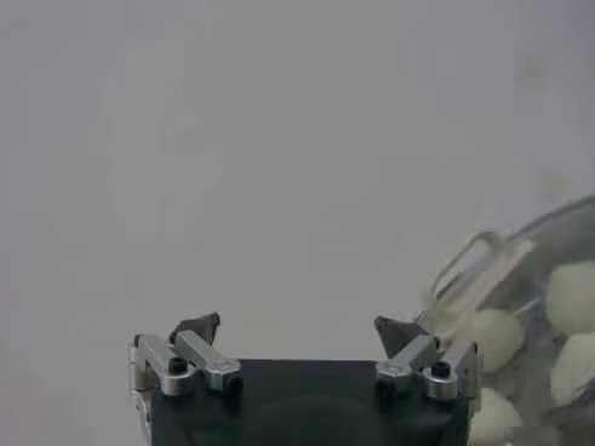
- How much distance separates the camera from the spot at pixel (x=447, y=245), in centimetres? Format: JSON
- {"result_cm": 69.3}
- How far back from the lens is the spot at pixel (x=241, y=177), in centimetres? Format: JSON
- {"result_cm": 66.3}
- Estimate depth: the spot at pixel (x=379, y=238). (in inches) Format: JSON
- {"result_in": 26.8}
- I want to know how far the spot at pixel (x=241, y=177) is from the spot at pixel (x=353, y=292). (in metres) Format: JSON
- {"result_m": 0.267}
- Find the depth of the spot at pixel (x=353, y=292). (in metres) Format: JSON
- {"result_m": 0.668}
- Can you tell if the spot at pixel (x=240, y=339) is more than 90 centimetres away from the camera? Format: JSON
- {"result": false}
